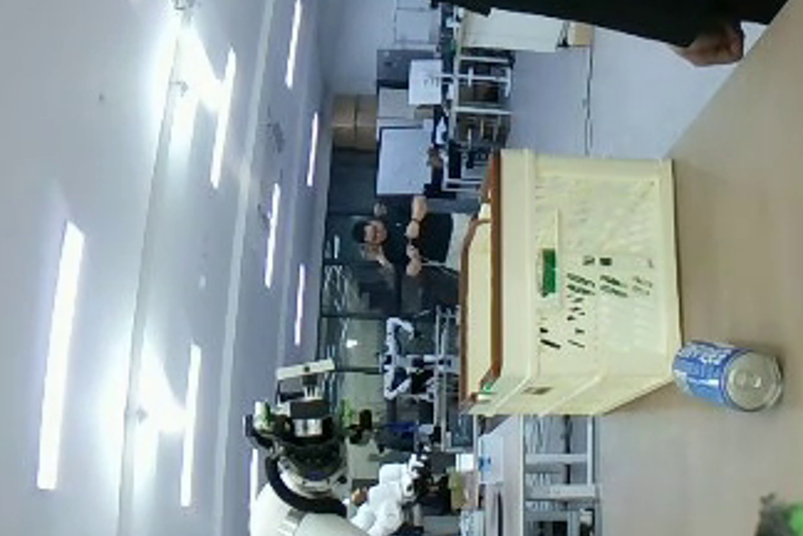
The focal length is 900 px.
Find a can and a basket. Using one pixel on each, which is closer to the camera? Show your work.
Can: pixel (729, 375), depth ≈ 65.6 cm
Basket: pixel (571, 251), depth ≈ 85.4 cm
Compare the depths: 65.6 < 85.4
Answer: can
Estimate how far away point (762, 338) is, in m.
0.707
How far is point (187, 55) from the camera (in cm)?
389.3
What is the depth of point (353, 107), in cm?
473.4
